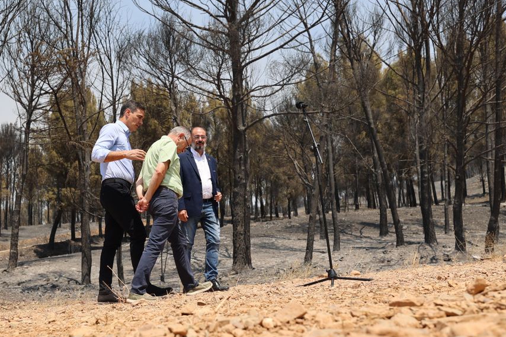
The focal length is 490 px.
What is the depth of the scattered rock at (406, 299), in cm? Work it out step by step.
Edge pixels: (389, 301), (424, 301)
Real size ≈ 18.5 cm
Size in pixels = 424 - 389 = 35 px
Distance from the camera = focal length × real size / size in pixels = 490 × 18.5 / 35 = 259.0 cm
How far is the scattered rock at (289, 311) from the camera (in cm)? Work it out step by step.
Edge pixels: (273, 318), (304, 306)
Real size ≈ 17.2 cm
Size in pixels = √((304 - 273)² + (318 - 306)²) = 33 px
Distance from the camera = focal length × real size / size in pixels = 490 × 17.2 / 33 = 255.4 cm
